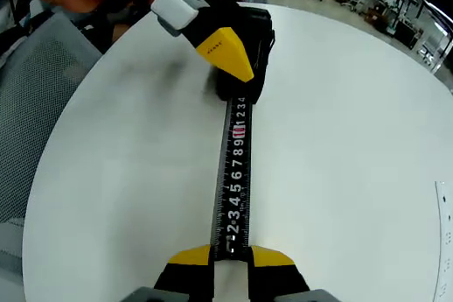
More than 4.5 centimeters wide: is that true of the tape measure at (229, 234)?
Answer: No
